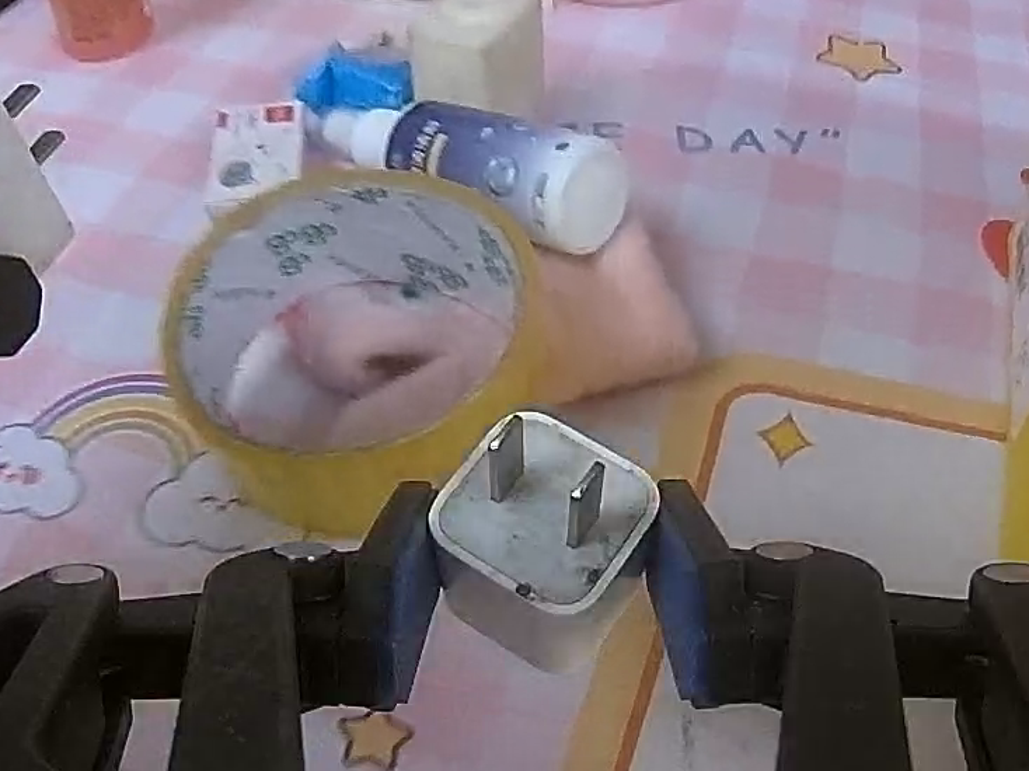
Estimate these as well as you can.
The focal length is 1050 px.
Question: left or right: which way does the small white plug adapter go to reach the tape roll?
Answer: Left.

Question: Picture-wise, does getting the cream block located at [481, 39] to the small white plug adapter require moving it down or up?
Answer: Down.

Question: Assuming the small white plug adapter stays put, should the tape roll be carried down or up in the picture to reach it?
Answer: Down.

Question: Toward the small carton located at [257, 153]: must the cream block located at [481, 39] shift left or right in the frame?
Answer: Left.

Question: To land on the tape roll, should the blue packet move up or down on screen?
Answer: Down.

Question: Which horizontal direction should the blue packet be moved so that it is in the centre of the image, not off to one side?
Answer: Right.

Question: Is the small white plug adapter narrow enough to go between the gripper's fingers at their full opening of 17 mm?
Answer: No.

